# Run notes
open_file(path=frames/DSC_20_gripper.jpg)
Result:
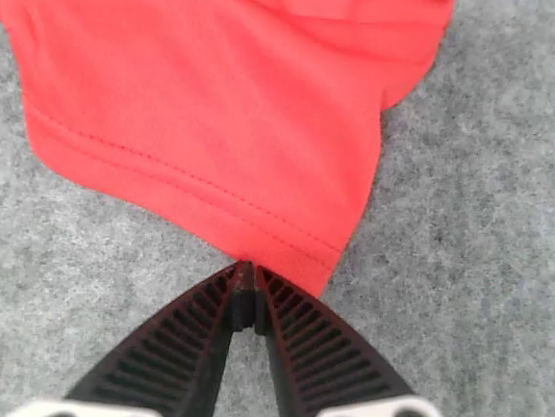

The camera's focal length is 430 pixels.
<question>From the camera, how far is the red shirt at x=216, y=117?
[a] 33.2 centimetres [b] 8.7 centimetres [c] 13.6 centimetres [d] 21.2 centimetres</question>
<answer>c</answer>
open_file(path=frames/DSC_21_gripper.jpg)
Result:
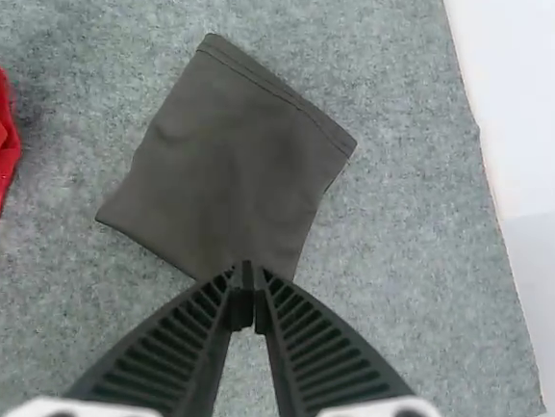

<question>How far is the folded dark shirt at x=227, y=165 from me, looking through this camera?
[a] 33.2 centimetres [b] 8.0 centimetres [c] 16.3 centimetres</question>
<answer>a</answer>
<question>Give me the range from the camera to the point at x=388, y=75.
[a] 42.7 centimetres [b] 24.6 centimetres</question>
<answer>a</answer>
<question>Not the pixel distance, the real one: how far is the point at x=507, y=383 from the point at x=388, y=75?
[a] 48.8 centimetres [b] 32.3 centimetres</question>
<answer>b</answer>
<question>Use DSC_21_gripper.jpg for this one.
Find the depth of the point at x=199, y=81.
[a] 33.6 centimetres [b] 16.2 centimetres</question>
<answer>a</answer>
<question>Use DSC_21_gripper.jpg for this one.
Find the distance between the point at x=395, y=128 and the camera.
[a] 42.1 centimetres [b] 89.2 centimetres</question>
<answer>a</answer>
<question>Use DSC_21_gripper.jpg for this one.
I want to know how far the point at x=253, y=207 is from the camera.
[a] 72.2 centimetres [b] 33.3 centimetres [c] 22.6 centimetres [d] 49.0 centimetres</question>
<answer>b</answer>
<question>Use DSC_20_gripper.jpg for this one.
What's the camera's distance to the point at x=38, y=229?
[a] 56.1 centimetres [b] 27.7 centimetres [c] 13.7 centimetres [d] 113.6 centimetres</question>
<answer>c</answer>
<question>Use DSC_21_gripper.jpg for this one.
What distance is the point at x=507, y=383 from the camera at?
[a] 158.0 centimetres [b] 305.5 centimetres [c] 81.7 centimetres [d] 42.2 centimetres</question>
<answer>d</answer>
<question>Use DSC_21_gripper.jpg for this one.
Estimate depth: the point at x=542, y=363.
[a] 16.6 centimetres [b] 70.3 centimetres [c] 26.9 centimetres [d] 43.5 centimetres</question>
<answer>d</answer>
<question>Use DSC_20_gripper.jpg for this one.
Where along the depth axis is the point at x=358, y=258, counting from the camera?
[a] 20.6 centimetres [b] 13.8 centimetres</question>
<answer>b</answer>
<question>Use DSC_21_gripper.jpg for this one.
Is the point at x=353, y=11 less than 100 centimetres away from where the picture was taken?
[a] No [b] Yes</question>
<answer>b</answer>
